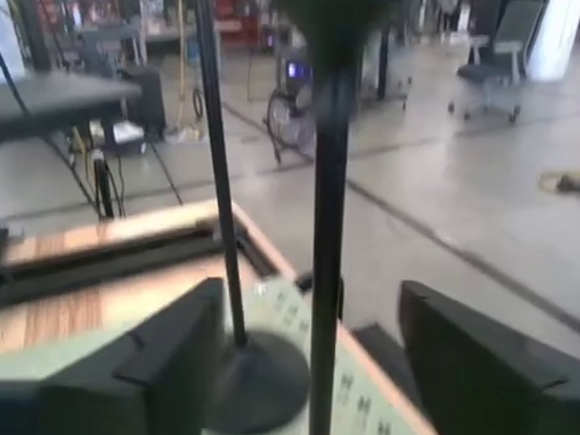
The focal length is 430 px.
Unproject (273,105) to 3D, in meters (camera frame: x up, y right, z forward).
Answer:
(0.869, -0.133, 3.399)

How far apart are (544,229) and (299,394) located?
2.50 metres

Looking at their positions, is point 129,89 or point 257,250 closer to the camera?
point 257,250

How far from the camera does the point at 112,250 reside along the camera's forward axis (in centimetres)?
56.2

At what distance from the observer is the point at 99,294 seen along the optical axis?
50.5 centimetres

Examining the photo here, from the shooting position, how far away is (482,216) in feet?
7.98

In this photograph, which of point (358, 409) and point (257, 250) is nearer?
point (358, 409)

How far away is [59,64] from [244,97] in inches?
142.34

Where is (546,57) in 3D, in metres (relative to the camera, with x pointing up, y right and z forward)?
(1.698, 2.721, 4.739)

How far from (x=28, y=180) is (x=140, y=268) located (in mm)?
2868

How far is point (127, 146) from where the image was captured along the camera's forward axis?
328.6cm

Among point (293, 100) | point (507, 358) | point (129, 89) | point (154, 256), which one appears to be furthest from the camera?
point (293, 100)

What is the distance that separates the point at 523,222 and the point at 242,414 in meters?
2.52

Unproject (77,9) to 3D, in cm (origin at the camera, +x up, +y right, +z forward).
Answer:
(184.9, -189.3, 379.7)

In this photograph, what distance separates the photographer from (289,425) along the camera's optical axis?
0.19 meters

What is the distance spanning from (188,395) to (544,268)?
227.0 cm

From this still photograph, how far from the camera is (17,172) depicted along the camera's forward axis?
302.3 centimetres

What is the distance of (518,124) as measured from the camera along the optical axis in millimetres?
3871

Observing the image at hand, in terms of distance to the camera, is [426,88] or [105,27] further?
[426,88]

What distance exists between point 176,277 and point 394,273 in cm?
157.4

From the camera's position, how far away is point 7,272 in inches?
20.01

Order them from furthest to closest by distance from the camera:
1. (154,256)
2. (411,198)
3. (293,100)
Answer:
(293,100) > (411,198) > (154,256)

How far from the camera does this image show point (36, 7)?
3.686 feet
